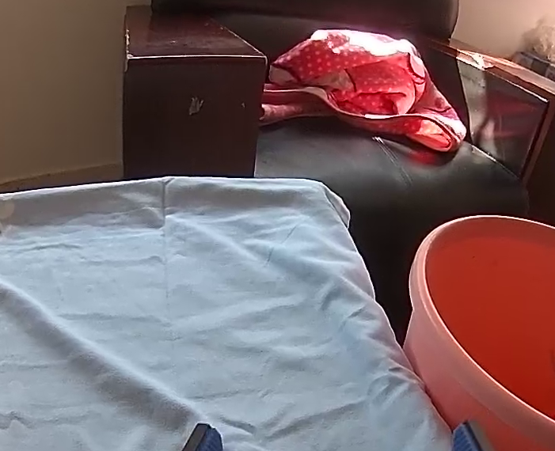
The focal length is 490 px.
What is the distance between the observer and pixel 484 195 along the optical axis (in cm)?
84.5

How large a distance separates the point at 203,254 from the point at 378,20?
102.7 centimetres

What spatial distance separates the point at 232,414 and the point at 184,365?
0.041m

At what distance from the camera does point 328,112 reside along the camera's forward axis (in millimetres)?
933

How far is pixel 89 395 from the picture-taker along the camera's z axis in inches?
8.93

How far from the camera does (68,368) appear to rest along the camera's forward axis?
239mm

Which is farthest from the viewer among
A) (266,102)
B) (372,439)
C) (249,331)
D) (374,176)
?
(266,102)

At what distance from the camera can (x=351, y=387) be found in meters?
0.245

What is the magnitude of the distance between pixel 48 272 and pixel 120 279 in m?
0.053

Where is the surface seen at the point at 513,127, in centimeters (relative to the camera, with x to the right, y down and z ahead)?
(46.6, -21.4, 89.6)

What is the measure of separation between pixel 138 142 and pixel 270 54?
1.674 ft

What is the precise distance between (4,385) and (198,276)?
0.143 m

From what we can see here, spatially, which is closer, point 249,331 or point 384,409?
point 384,409

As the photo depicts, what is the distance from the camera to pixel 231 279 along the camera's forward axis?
0.316 metres

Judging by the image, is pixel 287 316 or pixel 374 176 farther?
pixel 374 176

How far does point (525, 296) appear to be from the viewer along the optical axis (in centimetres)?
36.7

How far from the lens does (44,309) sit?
271 millimetres

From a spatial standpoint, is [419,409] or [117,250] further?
[117,250]

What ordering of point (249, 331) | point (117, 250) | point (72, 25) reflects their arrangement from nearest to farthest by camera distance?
1. point (249, 331)
2. point (117, 250)
3. point (72, 25)

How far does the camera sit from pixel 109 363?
241 millimetres

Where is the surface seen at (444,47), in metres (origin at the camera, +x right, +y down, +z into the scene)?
(0.388, -0.447, 1.090)

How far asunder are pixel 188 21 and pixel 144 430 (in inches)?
32.57

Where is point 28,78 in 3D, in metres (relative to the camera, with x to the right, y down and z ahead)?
(-0.660, -0.409, 1.137)
